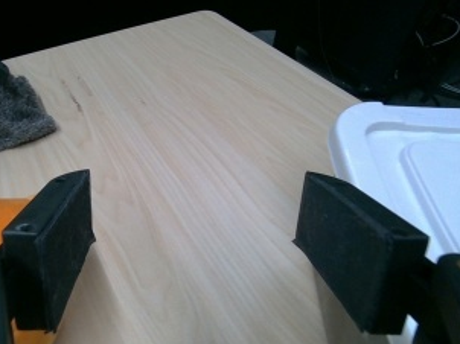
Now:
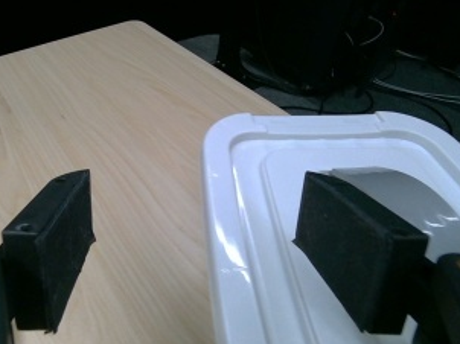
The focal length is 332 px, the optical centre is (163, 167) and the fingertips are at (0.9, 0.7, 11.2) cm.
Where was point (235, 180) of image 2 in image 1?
[377, 169]
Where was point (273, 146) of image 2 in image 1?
[410, 138]
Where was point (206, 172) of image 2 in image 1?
[346, 159]
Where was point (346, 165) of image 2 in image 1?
out of view
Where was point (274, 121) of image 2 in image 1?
[409, 112]
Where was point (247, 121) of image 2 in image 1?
[379, 110]
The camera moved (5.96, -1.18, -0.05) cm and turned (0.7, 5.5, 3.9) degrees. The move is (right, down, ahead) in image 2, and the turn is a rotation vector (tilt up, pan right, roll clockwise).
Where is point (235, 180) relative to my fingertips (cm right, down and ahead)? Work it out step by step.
Match in image 1: (377, 169)
Lens distortion: small
Without the rotation = (377, 169) rotated by (-0.7, -5.5, -3.9) degrees = (334, 160)
Parallax in x = 334 − 235 = 99 px
Pixels from centre = 334 − 163 = 171 px
Depth = (focal length × move right − pixels from centre × move ahead) / parallax = (332 × 5.96 − 171 × (-0.05)) / 99 = (1978.72 − (-8.55)) / 99 = 1987.27 / 99 = 20.1 cm
Right of the camera = (x − centre x) × depth / focal length = (235 − 163) × 20.1 / 332 = 4.4 cm
Down from the camera = (y − centre y) × depth / focal length = (180 − 167) × 20.1 / 332 = 0.8 cm
Offset = (right, down, depth) − fingertips = (4.4, 0.8, 20.1) − (0.9, 0.7, 11.2) = (3.5, 0.1, 8.9) cm
Between the fingers? no
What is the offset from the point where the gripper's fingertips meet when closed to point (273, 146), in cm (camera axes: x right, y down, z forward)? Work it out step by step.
Match in image 1: (410, 138)
Lens distortion: small
Without the rotation = (410, 138) rotated by (-0.7, -5.5, -3.9) degrees = (361, 129)
Parallax in x = 361 − 273 = 88 px
Pixels from centre = 361 − 163 = 198 px
Depth = (focal length × move right − pixels from centre × move ahead) / parallax = (332 × 5.96 − 198 × (-0.05)) / 88 = (1978.72 − (-9.9)) / 88 = 1988.62 / 88 = 22.6 cm
Right of the camera = (x − centre x) × depth / focal length = (273 − 163) × 22.6 / 332 = 7.5 cm
Down from the camera = (y − centre y) × depth / focal length = (146 − 167) × 22.6 / 332 = -1.4 cm
Offset = (right, down, depth) − fingertips = (7.5, -1.4, 22.6) − (0.9, 0.7, 11.2) = (6.6, -2.1, 11.4) cm
Between the fingers? no
